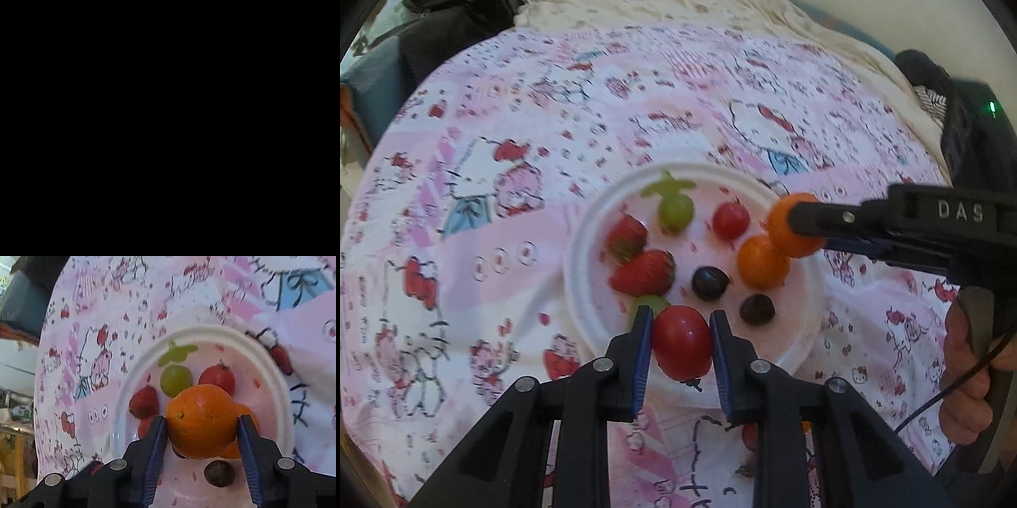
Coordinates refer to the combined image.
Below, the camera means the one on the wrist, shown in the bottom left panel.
- the orange near (201, 419) width, estimated: 40 millimeters
